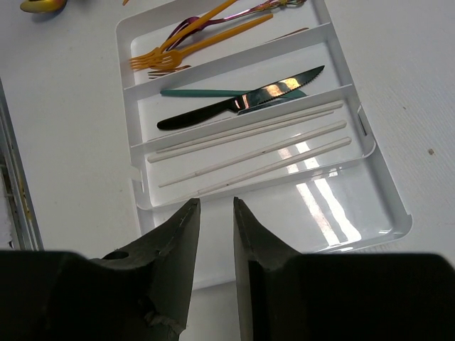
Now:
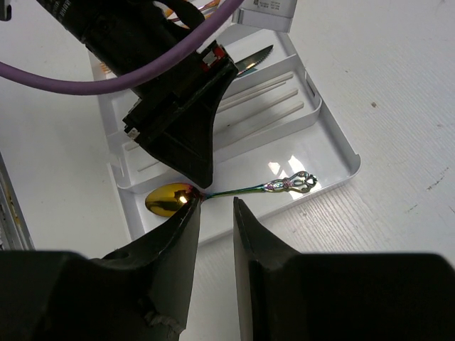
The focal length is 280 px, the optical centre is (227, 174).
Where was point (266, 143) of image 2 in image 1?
[303, 178]
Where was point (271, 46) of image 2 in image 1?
[322, 67]
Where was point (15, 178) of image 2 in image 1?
[29, 172]
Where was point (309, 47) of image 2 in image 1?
[365, 74]
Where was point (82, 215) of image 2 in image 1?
[96, 224]
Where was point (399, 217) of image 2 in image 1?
hidden
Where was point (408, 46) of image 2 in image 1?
out of view
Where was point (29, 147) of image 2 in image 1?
[46, 141]
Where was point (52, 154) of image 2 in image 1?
[69, 152]
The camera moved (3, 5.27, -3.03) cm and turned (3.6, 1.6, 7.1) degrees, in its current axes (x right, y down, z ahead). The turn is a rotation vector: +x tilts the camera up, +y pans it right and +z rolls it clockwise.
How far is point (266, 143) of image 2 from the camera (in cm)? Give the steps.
Match in image 1: (303, 178)
Lens distortion: small
Without the rotation = (303, 178) rotated by (-3.6, -1.6, -7.1) degrees = (296, 187)
Shift in y = 187 − 143 = 44 px
Pixels from centre = 187 − 174 = 13 px
Depth = (focal length × move down − pixels from centre × move ahead) / shift = (280 × 5.27 − 13 × (-3.03)) / 44 = (1475.6 − (-39.39)) / 44 = 1514.99 / 44 = 34.4 cm
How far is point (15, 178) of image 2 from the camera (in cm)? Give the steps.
Match in image 1: (29, 172)
Lens distortion: small
Without the rotation = (29, 172) rotated by (-3.6, -1.6, -7.1) degrees = (19, 215)
Shift in y = 215 − 178 = 37 px
Pixels from centre = 215 − 174 = 41 px
Depth = (focal length × move down − pixels from centre × move ahead) / shift = (280 × 5.27 − 41 × (-3.03)) / 37 = (1475.6 − (-124.23)) / 37 = 1599.83 / 37 = 43.2 cm
